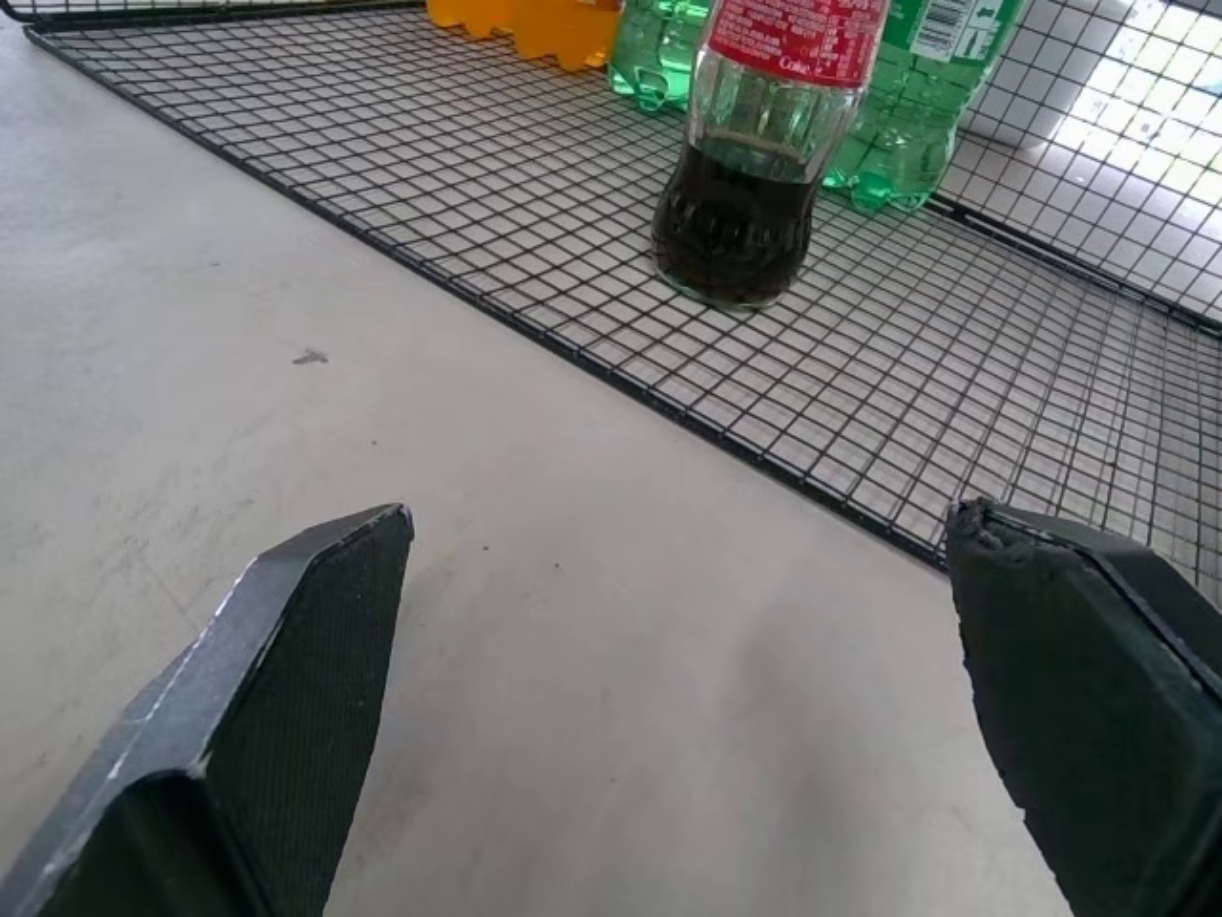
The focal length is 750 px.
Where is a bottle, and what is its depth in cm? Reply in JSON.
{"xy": [783, 65], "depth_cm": 21.1}
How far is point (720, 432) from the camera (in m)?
0.205
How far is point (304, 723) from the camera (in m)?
0.069
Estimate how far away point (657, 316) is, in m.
0.247
